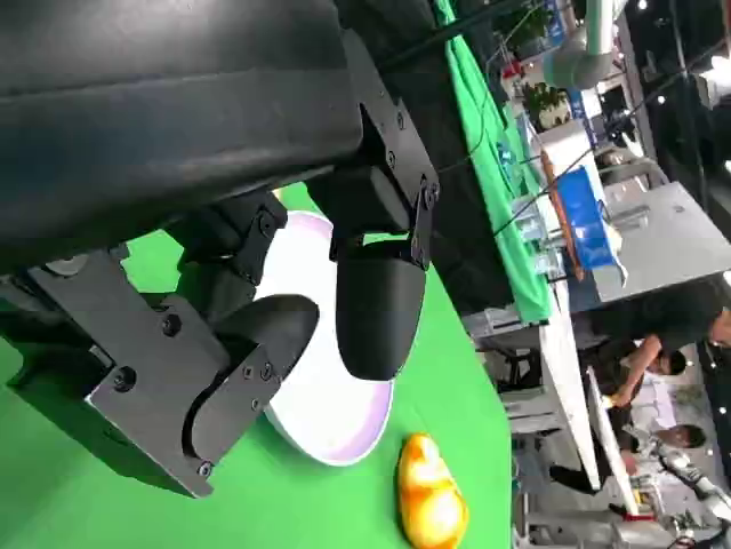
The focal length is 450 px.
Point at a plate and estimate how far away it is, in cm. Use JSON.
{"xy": [331, 412], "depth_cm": 34.9}
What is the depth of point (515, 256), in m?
1.00
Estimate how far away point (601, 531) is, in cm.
234.7
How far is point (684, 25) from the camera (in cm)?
389.4
